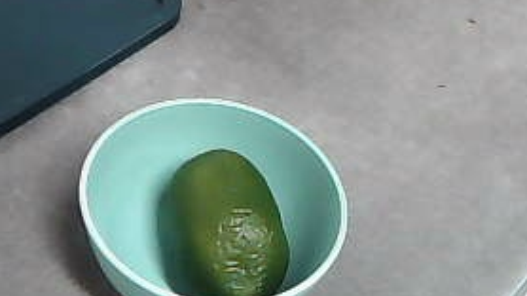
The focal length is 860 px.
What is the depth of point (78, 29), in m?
0.516
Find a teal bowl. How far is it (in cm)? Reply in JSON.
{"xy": [131, 160], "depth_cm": 41.5}
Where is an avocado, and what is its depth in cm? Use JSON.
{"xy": [228, 245], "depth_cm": 37.9}
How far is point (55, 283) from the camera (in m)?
0.408
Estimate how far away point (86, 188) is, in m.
0.378
